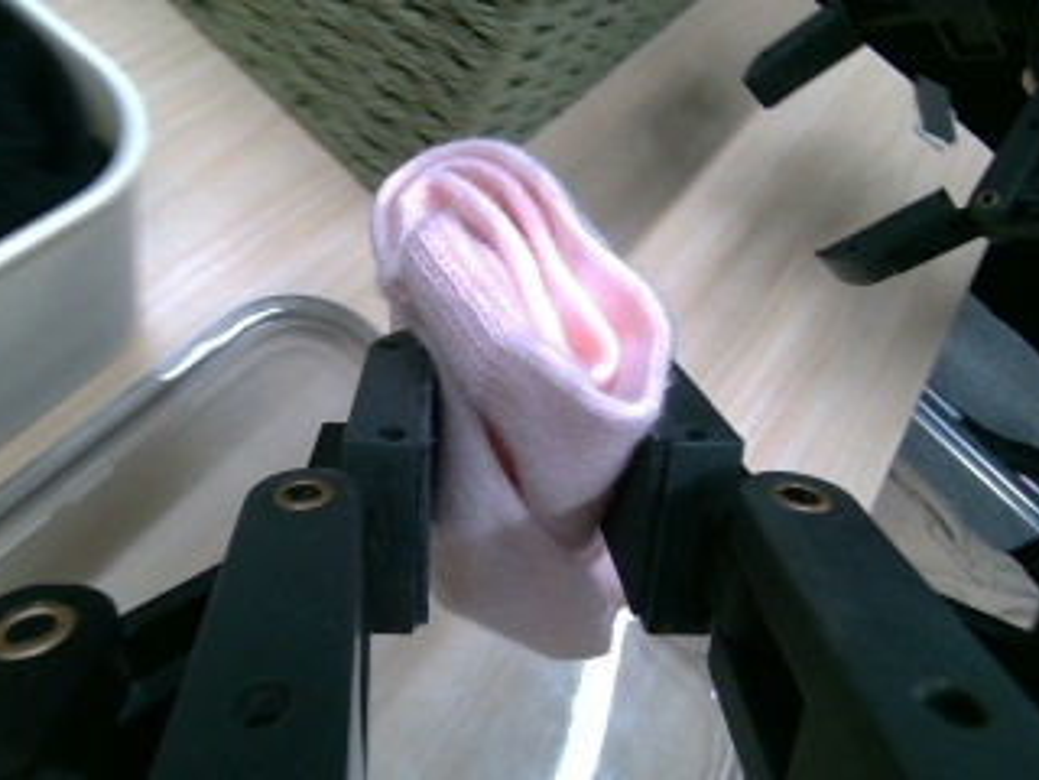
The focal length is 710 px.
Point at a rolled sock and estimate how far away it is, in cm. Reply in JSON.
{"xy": [524, 381], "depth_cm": 8.4}
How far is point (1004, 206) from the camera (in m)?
0.201
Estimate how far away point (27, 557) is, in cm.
17.0
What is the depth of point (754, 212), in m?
0.310
